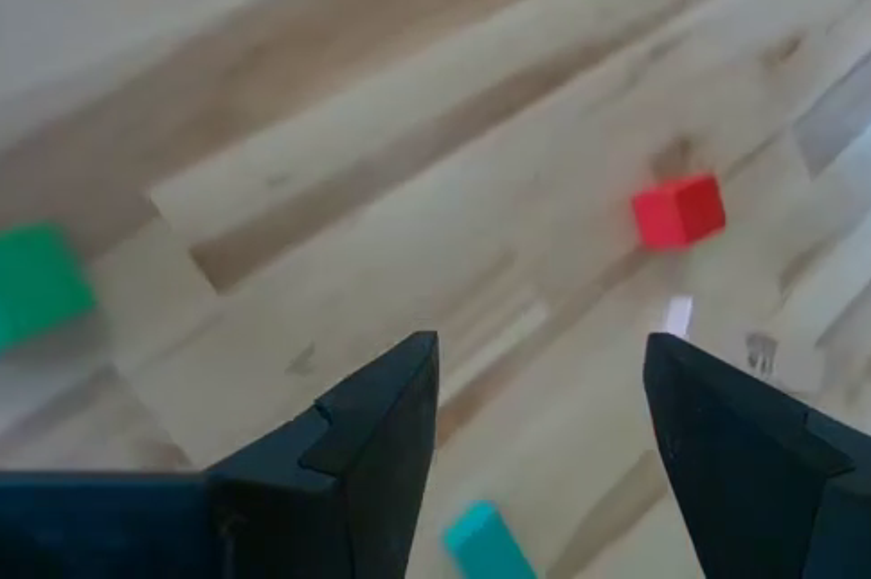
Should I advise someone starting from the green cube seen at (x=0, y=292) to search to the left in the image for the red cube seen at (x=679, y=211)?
no
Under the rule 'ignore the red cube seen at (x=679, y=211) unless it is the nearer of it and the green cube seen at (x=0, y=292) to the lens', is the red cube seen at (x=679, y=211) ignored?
yes
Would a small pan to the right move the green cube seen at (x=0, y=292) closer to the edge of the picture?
yes
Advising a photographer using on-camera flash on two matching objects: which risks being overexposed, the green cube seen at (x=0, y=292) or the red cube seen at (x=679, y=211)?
the green cube
